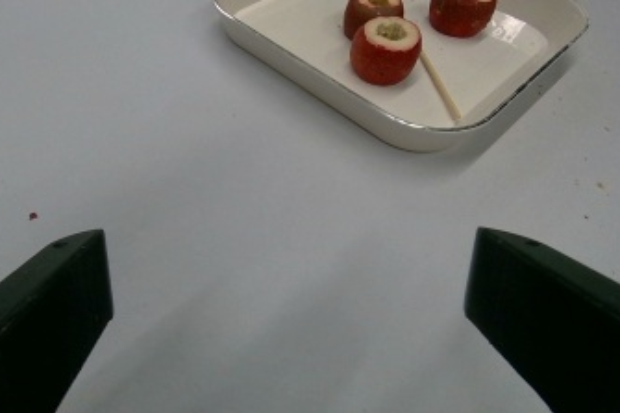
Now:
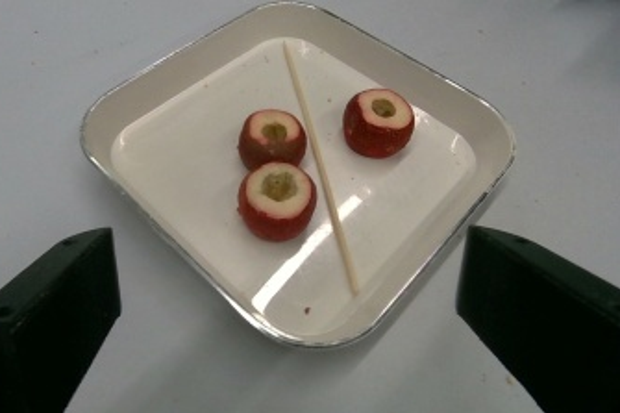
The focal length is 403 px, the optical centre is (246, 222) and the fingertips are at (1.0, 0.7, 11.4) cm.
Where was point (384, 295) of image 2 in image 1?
[481, 115]
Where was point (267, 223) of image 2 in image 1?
[383, 56]
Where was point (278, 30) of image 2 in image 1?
out of view
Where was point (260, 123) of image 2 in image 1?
out of view
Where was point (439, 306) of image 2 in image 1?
[529, 139]
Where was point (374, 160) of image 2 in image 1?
[458, 39]
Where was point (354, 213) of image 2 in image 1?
[447, 71]
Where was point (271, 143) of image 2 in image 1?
[377, 7]
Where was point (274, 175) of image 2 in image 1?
[386, 23]
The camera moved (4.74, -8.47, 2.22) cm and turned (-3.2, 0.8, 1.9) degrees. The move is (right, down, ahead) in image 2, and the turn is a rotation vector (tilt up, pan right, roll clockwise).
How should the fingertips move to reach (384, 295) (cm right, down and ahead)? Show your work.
Same point in image 1: (481, 115)
Lens distortion: small
With the camera's turn undone = (481, 115) rotated by (3.2, -0.8, -1.9) degrees = (473, 84)
Shift in y = 84 - 295 = -211 px
Pixels from centre = 84 - 222 = -138 px
Depth = (focal length · move down - pixels from centre · move ahead) / shift = (403 · (-8.47) - (-138) · 2.22) / (-211) = (-3413.41 - (-306.36)) / (-211) = -3107.05 / (-211) = 14.7 cm
Right of the camera = (x - centre x) · depth / focal length = (384 - 246) · 14.7 / 403 = 5.0 cm
Down from the camera = (y - centre y) · depth / focal length = (295 - 222) · 14.7 / 403 = 2.7 cm
Offset = (right, down, depth) - fingertips = (5.0, 2.7, 14.7) - (1.0, 0.7, 11.4) = (4.0, 2.0, 3.3) cm
Between the fingers? no
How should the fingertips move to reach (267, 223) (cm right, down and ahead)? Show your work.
Same point in image 1: (383, 56)
Lens distortion: small
With the camera's turn undone = (383, 56) rotated by (3.2, -0.8, -1.9) degrees = (374, 25)
Shift in y = 25 - 223 = -198 px
Pixels from centre = 25 - 222 = -197 px
Depth = (focal length · move down - pixels from centre · move ahead) / shift = (403 · (-8.47) - (-197) · 2.22) / (-198) = (-3413.41 - (-437.34)) / (-198) = -2976.07 / (-198) = 15.0 cm
Right of the camera = (x - centre x) · depth / focal length = (267 - 246) · 15.0 / 403 = 0.8 cm
Down from the camera = (y - centre y) · depth / focal length = (223 - 222) · 15.0 / 403 = 0.0 cm
Offset = (right, down, depth) - fingertips = (0.8, 0.0, 15.0) - (1.0, 0.7, 11.4) = (-0.2, -0.7, 3.6) cm
Between the fingers? no
